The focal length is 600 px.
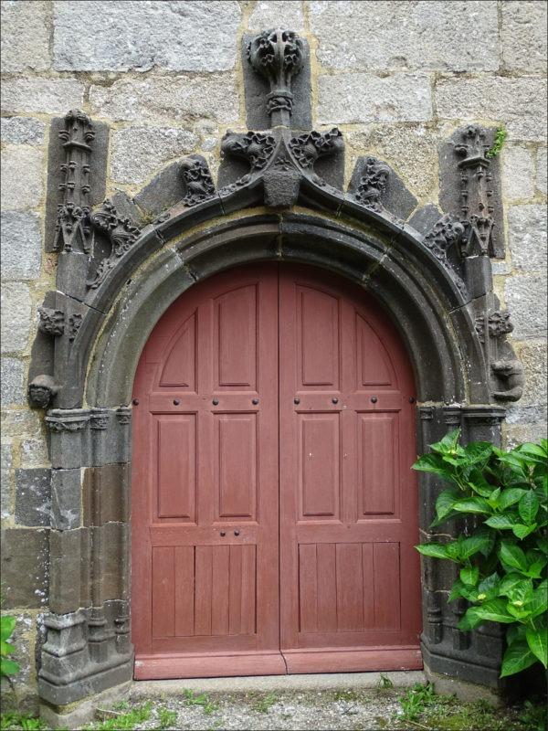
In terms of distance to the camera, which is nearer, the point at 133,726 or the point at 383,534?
the point at 133,726

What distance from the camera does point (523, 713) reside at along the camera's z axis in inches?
115

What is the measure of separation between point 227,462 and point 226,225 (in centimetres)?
130

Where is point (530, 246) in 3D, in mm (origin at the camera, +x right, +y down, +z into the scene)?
(1409, -655, 3301)

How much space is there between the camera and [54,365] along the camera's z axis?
3045 mm

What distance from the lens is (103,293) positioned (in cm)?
305

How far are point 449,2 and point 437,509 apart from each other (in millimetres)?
2777

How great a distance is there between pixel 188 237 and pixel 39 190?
0.82 m

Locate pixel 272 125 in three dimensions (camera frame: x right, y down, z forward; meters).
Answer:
(-0.01, -1.27, 3.18)

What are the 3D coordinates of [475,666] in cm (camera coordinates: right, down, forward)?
(102, 152, 304)

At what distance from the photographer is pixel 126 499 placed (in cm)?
314

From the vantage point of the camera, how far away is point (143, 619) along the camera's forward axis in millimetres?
3279

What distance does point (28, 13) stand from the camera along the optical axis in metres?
3.22

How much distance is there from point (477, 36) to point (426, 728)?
3.63 m

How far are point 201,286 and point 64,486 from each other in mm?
1299

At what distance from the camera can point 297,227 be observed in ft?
10.6

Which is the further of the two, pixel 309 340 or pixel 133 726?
pixel 309 340

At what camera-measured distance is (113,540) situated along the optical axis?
122 inches

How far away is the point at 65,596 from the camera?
9.70 feet

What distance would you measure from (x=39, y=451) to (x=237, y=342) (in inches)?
46.8
